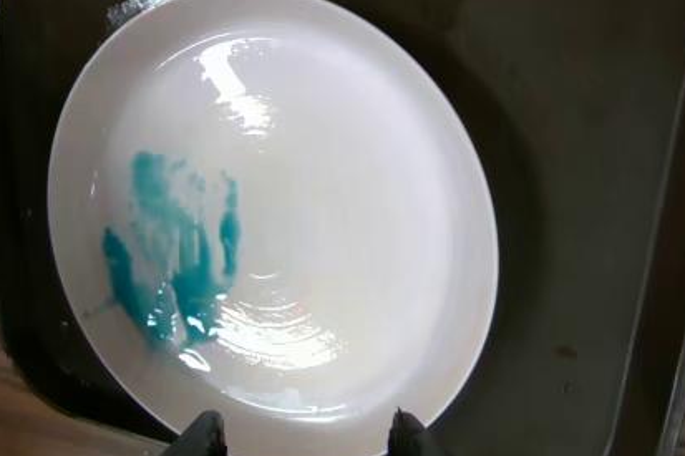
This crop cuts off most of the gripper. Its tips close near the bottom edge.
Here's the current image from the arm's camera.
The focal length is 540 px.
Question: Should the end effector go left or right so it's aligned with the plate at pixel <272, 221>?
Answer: left

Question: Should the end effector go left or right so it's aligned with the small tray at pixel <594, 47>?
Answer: right

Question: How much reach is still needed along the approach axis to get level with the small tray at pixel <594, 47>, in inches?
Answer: 3.9

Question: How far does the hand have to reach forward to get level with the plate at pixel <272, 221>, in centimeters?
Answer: 12.5

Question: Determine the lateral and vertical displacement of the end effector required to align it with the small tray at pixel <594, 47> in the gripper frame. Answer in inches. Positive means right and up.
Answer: [3.4, 2.2]

